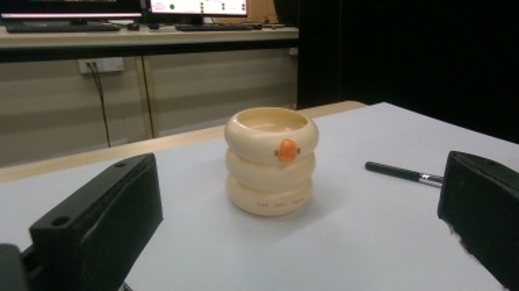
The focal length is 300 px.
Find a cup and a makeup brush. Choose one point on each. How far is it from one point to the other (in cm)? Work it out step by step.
Cup: pixel (271, 161), depth ≈ 28.8 cm
Makeup brush: pixel (402, 173), depth ≈ 40.7 cm
Offset in the image plane ≈ 18.4 cm
Depth offset = 40.7 − 28.8 = 11.9 cm
Distance = √(offset in the image plane² + depth offset²) = √(18.4² + 11.9²) = 21.9 cm
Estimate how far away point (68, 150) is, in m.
1.315
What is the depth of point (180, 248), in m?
0.279
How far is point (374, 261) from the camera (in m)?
0.272
